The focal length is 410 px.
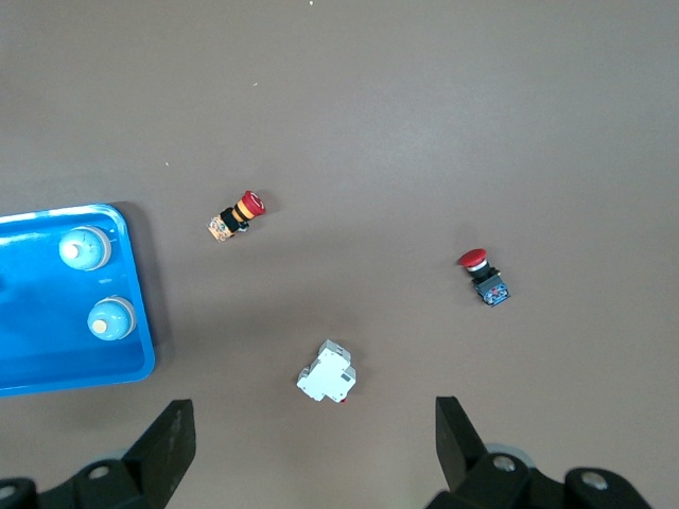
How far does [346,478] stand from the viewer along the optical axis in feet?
2.147

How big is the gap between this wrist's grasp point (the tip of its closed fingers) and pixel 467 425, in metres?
0.063

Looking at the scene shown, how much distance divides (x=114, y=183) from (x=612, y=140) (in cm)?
69.8

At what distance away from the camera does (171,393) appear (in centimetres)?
63.7

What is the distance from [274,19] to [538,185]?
1.385 ft

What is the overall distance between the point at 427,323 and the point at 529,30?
0.421 meters

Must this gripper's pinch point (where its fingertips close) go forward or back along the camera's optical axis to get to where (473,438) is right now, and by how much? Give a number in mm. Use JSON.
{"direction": "back", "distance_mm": 46}

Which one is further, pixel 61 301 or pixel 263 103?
pixel 61 301

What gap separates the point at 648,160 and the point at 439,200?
0.289 m

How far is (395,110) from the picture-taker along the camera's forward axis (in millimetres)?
556

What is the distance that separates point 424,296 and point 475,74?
311 millimetres

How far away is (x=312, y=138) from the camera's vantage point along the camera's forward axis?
1.856ft

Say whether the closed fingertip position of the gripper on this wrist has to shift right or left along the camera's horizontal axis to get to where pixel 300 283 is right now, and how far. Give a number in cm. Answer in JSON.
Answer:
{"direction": "left", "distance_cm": 4.9}

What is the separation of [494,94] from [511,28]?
0.280ft

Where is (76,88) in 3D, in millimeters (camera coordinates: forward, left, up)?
(562, 367, 232)

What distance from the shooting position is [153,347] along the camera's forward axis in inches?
24.58

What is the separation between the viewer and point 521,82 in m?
0.544

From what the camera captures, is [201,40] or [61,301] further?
[61,301]

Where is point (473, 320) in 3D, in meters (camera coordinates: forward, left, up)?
(0.603, -0.194, -0.095)

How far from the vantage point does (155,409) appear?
2.108ft

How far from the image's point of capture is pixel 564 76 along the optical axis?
1.776ft

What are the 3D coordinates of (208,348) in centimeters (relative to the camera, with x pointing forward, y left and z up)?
(62.3, 20.3, -14.0)

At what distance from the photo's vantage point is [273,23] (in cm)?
54.1

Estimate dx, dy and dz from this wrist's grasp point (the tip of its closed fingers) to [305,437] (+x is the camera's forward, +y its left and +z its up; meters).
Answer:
(0.480, 0.047, -0.226)

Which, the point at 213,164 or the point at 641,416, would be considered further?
the point at 641,416
